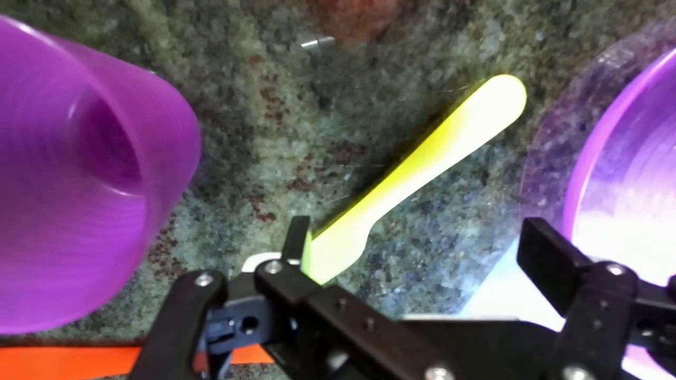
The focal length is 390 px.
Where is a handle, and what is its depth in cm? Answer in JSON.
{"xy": [489, 111], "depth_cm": 17.3}
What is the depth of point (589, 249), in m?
0.198
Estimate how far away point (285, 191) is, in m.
0.181
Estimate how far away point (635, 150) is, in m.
0.185
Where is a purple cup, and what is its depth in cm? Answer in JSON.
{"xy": [99, 131], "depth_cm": 16.5}
